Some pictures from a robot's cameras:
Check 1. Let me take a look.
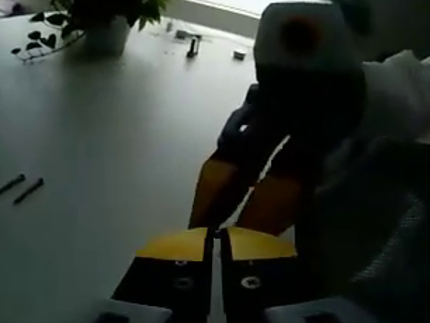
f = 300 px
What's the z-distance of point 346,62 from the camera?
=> 169 mm
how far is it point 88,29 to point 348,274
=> 852 mm
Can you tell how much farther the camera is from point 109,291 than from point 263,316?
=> 171 mm
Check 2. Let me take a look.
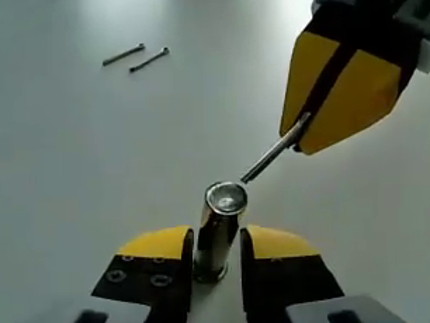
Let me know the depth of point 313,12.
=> 130 mm
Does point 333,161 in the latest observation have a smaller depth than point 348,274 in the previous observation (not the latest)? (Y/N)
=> Y
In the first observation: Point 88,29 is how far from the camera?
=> 747 mm
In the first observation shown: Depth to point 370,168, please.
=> 321 mm
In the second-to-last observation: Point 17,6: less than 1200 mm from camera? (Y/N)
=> N
